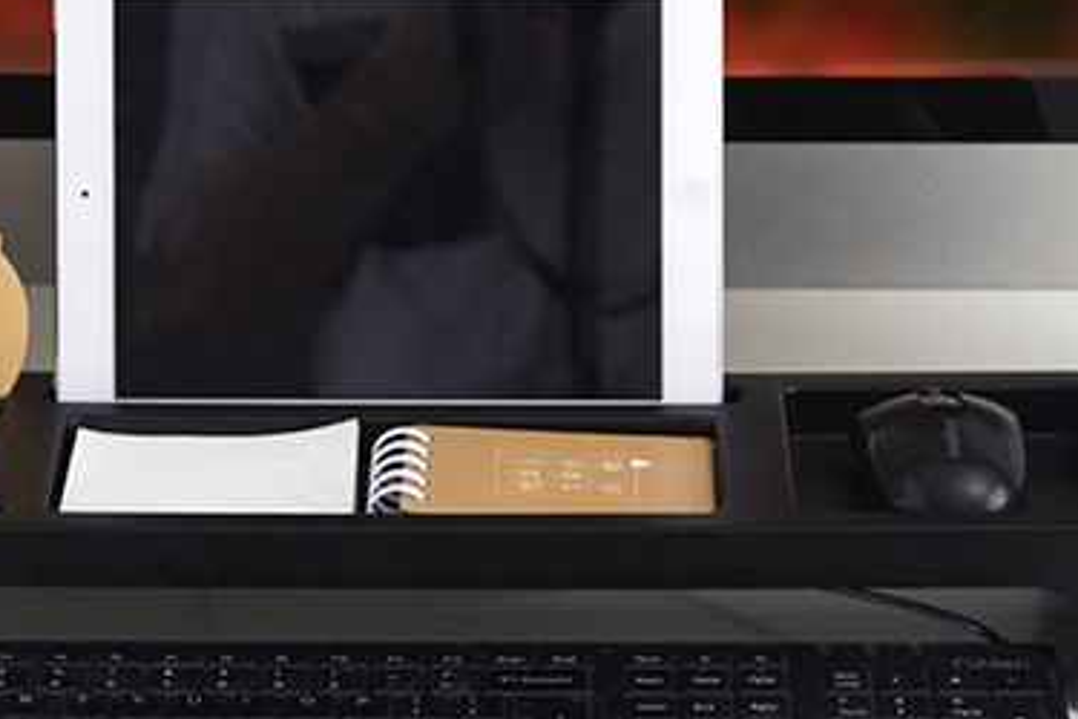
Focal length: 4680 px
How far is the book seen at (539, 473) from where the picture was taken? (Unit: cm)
161.7
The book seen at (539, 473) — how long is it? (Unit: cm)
11.9
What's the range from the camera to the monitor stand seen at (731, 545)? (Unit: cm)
157.8
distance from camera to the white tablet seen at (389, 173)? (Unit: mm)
1658
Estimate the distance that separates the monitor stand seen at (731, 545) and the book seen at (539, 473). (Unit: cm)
7.7
